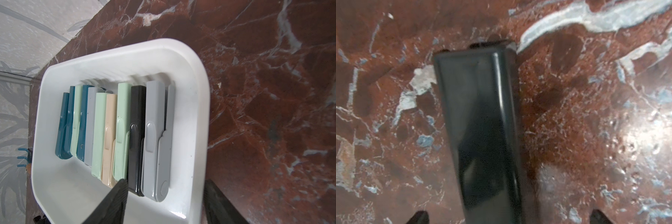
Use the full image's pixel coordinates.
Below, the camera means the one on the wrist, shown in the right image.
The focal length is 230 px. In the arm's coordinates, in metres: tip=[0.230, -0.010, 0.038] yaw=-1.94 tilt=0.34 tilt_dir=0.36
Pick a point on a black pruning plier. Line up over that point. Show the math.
Black pruning plier: pixel (483, 137)
Spot straight below the gripper: (508, 223)
Gap right in the image ≈ -0.007 m
Gap up in the image ≈ 0.037 m
Image right, in the arm's axes = (cos(yaw), sin(yaw)) = (cos(-1.94), sin(-1.94)) = (-0.361, -0.933)
Image up, in the arm's axes = (-sin(yaw), cos(yaw)) = (0.933, -0.361)
Move = gap right · image right + gap up · image up = -0.007 · (-0.361, -0.933) + 0.037 · (0.933, -0.361) = (0.037, -0.007) m
Target = tip + move = (0.230, -0.010) + (0.037, -0.007) = (0.267, -0.017) m
Distance to move = √(0.037² + (-0.007)²) = 0.038 m
Lined up to begin with (within 0.02 m)? 0.038 ≥ 0.02, so no
